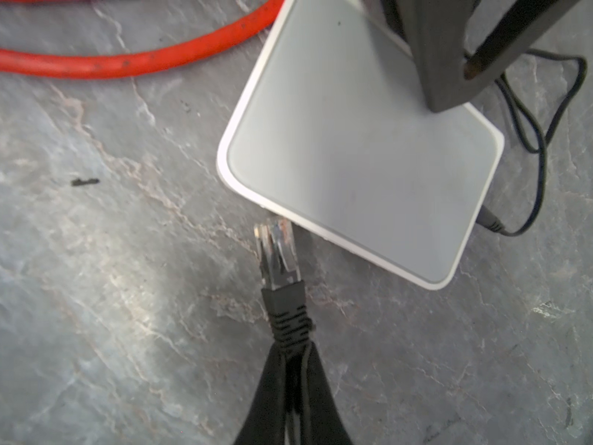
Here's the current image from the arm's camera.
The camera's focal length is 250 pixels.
How far into the scene is the point at (376, 235), counting from the camera? No need to be exact. -> 10 cm
What is the distance between the camera and the point at (129, 400)? No need to be exact. -> 10 cm
Is the point at (33, 424) nearer to the camera than the point at (533, 75), or the other way round? -> The point at (33, 424)
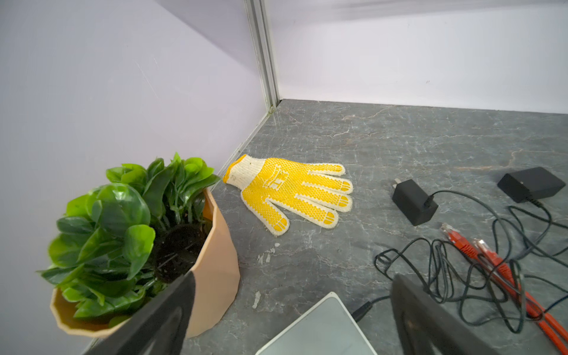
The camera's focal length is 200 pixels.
How far into the scene is the potted plant @ (147, 240), counting from the camera? No need to be exact. -> 14 cm
What is the distance between the camera and the white switch @ (319, 332)? No need to be exact. -> 21 cm
Is the point at (470, 80) nearer to the camera than the yellow glove @ (292, 194), or the other way round? -> The yellow glove @ (292, 194)
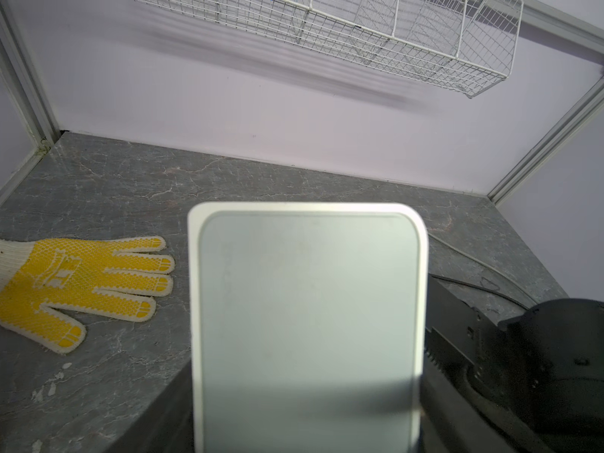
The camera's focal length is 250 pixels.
How far into the scene is the white box @ (307, 313), counting from the camera? No need to be exact. -> 7 cm
What is the distance between the camera and the point at (350, 297)? No need to be exact. -> 7 cm
Is the point at (457, 348) nearer to the camera than the point at (251, 88), or the other way round? -> The point at (457, 348)
